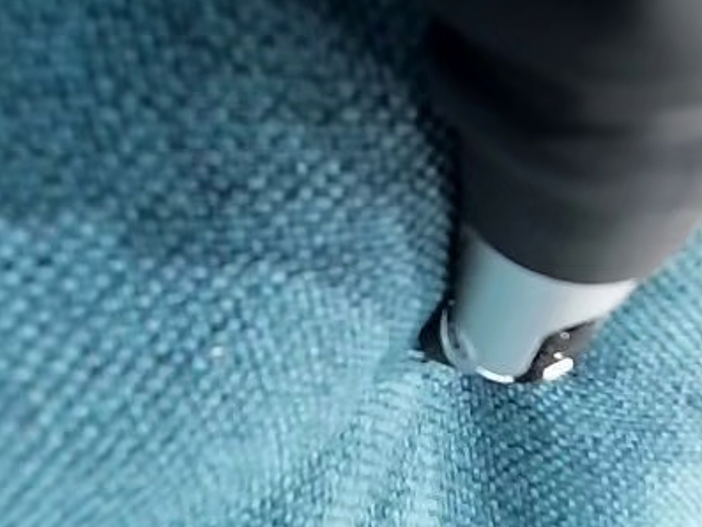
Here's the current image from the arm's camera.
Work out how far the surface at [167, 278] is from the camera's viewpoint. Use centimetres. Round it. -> 6 centimetres
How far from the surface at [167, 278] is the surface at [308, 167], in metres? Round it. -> 0.02 metres
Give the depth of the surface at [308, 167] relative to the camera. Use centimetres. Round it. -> 7 centimetres
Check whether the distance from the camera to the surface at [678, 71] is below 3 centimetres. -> no
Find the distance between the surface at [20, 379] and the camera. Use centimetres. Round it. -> 6 centimetres
